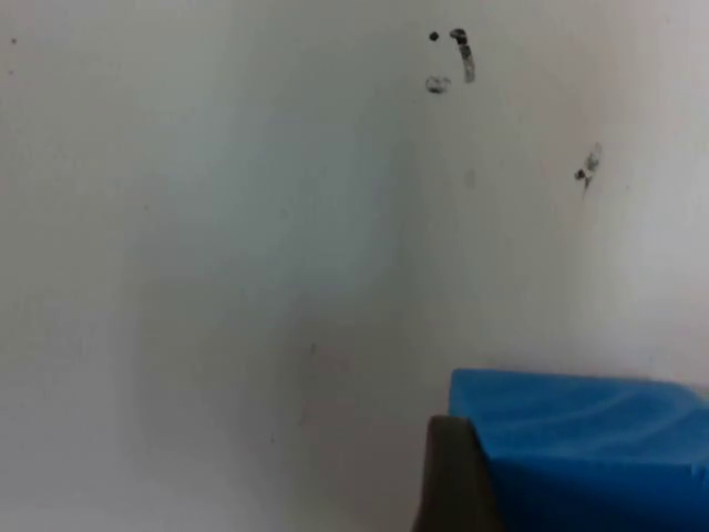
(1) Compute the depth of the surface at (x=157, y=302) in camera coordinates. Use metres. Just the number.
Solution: 0.165
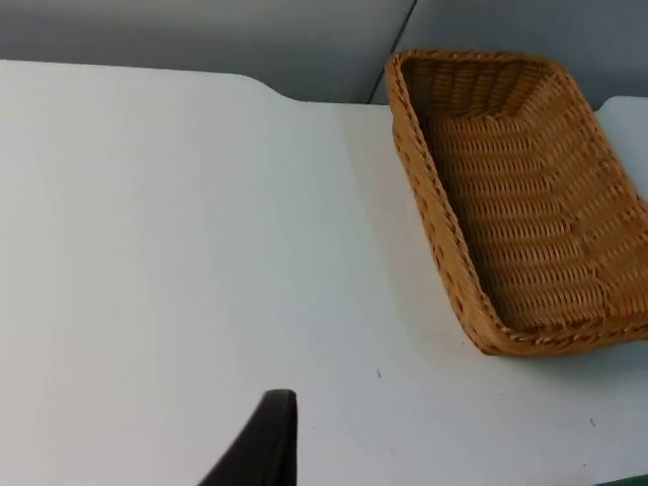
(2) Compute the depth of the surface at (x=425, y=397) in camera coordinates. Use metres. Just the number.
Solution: 0.464
